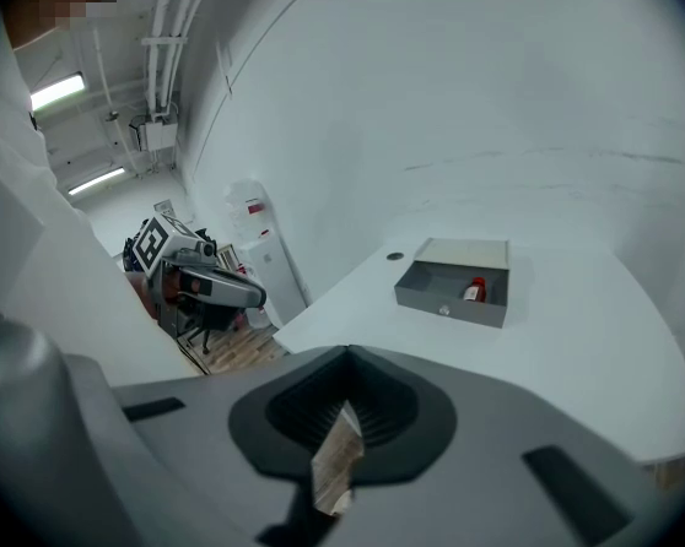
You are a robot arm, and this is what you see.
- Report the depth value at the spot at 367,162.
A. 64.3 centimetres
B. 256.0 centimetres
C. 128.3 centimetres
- A
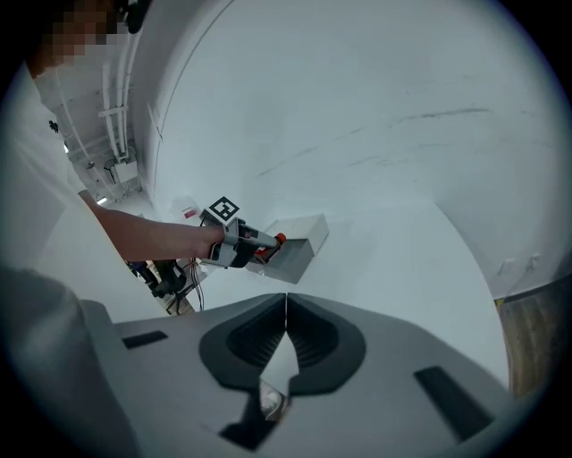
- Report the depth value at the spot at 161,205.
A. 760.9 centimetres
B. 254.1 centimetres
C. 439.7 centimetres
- B
